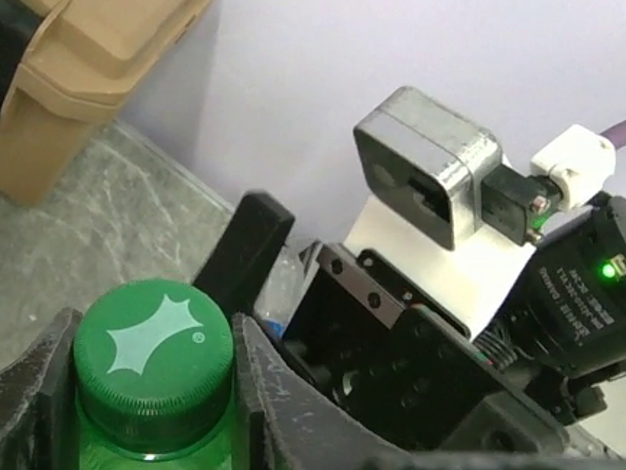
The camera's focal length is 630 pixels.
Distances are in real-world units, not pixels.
The point at (587, 274) is how far from the point at (100, 362)? About 19.8 centimeters.
Depth of the point at (425, 31) from the viewer? Roughly 60.6 centimeters from the viewpoint.
Of the two, the point at (409, 132) and the point at (100, 362), which one is farther back? That's the point at (409, 132).
Along the viewing direction, how far away is the point at (310, 226)? Somewhere near 77.9 centimeters.
Assess if the point at (6, 220) is at a larger distance from the camera than the point at (289, 2). (Y/N) N
Using depth, how far is the point at (310, 226) from the point at (409, 132)? It's about 57.5 centimeters.
distance camera the point at (587, 274) Depth: 25.3 centimeters.
